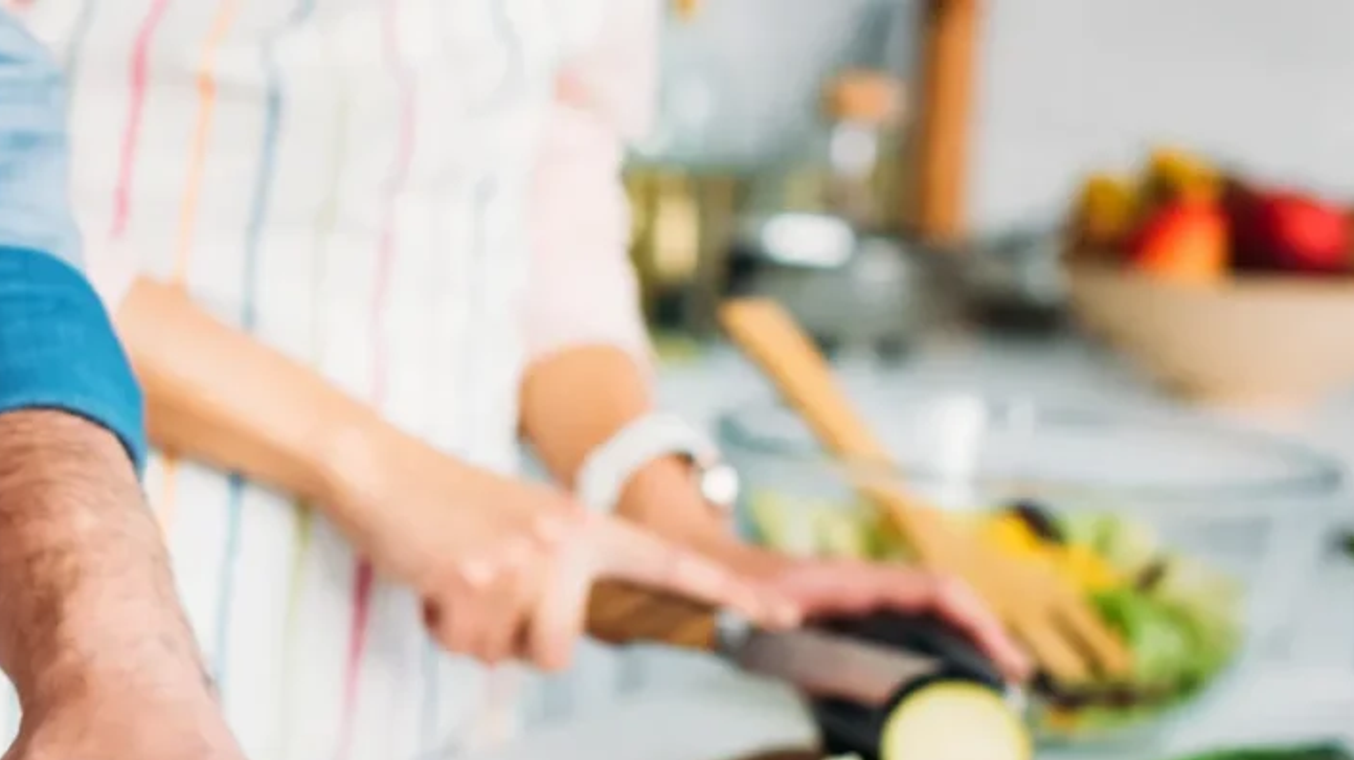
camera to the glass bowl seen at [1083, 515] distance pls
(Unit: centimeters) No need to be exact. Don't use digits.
One hundred seventy-two centimetres.

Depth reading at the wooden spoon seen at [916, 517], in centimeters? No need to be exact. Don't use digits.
One hundred seventy-two centimetres.

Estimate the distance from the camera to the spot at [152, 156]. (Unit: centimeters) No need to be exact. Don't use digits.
One hundred sixty-five centimetres.

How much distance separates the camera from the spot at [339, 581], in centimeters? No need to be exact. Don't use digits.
One hundred seventy-three centimetres.

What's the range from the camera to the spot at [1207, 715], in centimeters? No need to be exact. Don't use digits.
One hundred seventy-four centimetres.

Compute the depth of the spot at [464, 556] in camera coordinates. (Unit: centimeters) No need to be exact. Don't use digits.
One hundred sixty-four centimetres.

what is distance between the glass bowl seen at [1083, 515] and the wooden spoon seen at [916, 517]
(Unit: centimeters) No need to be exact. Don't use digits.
Seven centimetres.

